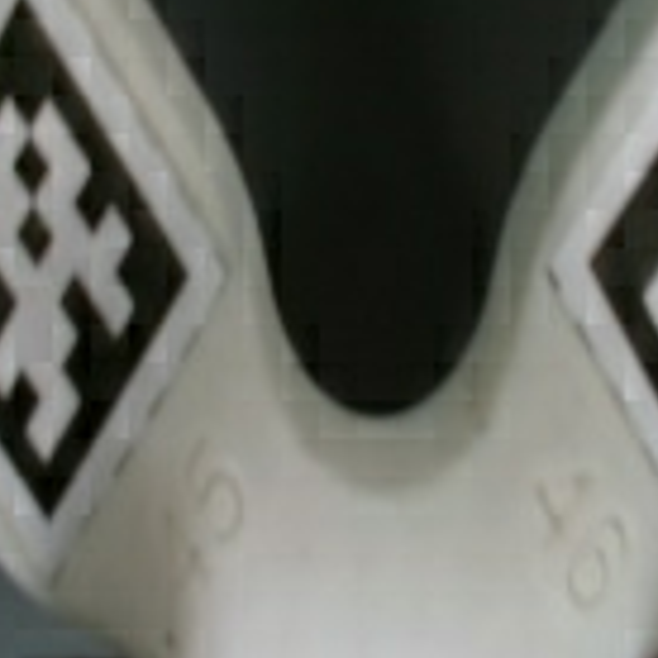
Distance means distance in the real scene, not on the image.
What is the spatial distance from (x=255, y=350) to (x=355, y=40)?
0.176ft

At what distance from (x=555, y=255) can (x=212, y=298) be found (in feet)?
0.102

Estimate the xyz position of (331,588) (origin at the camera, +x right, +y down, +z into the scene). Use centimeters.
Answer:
(0.0, 1.5, 7.5)

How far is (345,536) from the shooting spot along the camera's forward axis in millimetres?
74

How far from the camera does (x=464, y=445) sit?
0.237 feet

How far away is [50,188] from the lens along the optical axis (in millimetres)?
67

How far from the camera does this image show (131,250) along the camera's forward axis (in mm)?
68

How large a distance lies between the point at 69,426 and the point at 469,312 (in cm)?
7.0

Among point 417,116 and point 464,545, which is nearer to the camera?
point 464,545

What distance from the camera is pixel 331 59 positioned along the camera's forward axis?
0.381 feet

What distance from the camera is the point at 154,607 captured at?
7.5cm

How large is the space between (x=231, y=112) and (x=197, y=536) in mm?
53

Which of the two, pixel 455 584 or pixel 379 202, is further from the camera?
pixel 379 202

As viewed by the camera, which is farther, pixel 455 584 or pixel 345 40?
pixel 345 40

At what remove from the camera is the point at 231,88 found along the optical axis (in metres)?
0.117

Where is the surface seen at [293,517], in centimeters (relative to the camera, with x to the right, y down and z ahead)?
(-0.3, 1.0, 7.4)

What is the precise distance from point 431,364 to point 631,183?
0.192 feet

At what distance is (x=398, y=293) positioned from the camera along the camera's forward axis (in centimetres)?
12.2

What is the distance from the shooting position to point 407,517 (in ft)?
0.240

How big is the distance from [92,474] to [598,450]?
48 mm

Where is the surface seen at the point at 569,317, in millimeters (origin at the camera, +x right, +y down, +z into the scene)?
(22, -1, 69)
